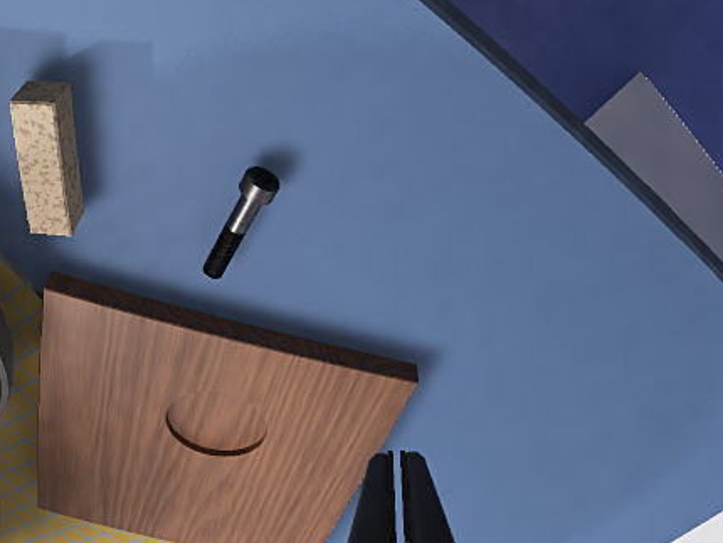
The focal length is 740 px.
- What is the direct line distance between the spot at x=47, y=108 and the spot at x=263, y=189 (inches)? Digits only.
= 2.9
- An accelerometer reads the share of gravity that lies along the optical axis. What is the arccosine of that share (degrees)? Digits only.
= 38
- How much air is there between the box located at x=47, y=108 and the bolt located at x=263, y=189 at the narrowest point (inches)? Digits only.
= 1.8
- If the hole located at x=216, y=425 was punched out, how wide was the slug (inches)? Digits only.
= 1.7
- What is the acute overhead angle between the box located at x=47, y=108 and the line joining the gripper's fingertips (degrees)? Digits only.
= 81
